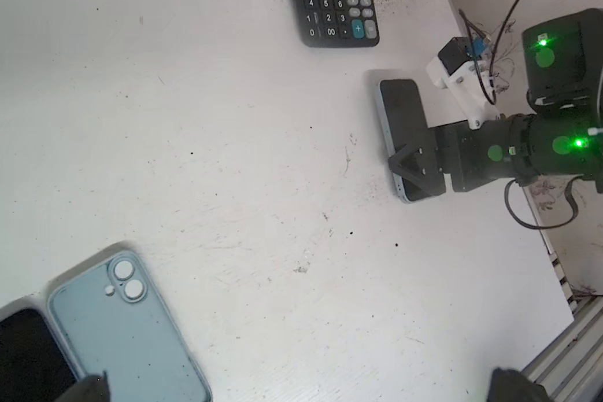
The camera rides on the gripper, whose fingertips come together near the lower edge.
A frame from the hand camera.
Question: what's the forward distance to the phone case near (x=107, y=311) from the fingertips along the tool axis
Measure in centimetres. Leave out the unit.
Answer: 18.3

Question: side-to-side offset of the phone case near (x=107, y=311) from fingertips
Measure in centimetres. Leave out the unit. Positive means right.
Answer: -15.9

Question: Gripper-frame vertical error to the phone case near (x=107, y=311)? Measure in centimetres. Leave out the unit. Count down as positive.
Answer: 15.5

